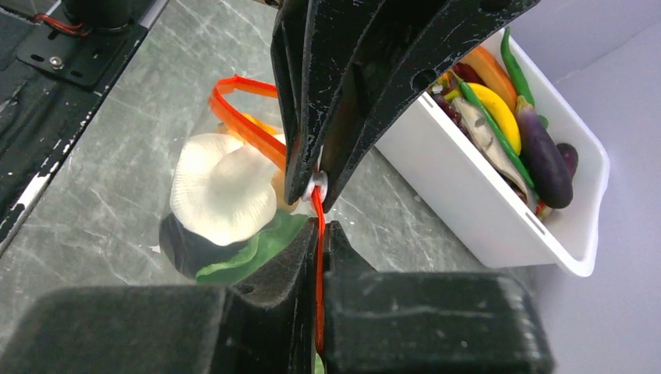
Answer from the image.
* **point [156, 74] camera depth:** 0.407 m.
* **nearer the camera, point [605, 43] or point [108, 277]:** Point [108, 277].
* **point [379, 125]-point [47, 151] closer to camera:** Point [379, 125].
